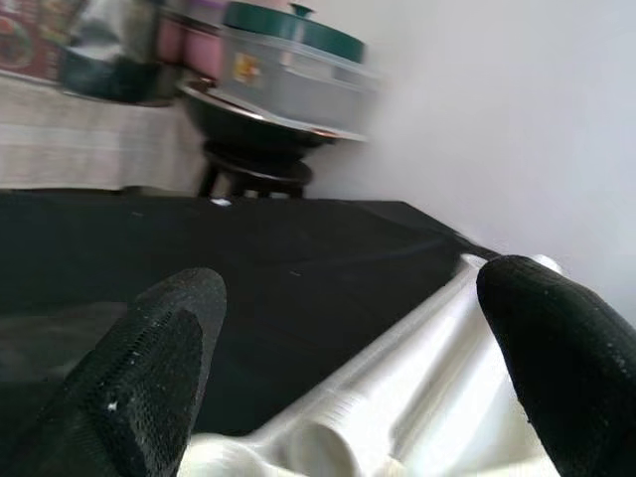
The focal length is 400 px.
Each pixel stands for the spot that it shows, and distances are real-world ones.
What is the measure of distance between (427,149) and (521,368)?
78.2 centimetres

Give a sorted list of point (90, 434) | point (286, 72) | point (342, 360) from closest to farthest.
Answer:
1. point (90, 434)
2. point (342, 360)
3. point (286, 72)

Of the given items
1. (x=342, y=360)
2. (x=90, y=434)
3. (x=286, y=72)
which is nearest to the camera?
(x=90, y=434)

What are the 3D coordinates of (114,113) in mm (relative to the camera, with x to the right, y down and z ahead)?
(-458, -267, 895)

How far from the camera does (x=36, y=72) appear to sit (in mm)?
790

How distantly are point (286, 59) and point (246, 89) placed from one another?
4.67 inches

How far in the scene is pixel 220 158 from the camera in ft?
2.702

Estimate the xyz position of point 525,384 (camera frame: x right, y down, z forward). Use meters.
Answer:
(0.042, 0.031, 0.081)

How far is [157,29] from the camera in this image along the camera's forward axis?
89.5 centimetres

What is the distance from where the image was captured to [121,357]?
0.062 m

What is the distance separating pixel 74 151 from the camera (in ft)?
2.900

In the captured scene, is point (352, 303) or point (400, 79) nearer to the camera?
point (352, 303)

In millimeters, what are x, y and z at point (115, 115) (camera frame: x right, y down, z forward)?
(-457, -263, 899)

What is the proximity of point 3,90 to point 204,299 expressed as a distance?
956mm

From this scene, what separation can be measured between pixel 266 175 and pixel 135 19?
0.435 m

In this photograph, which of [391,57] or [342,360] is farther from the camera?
[391,57]

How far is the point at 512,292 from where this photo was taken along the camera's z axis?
3.36 inches

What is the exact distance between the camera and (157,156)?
3.269 ft

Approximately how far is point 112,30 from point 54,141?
26.6 centimetres

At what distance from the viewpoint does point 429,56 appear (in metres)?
0.800

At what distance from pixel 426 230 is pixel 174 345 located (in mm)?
709

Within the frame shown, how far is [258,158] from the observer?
0.846m

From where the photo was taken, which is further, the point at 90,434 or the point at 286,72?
the point at 286,72
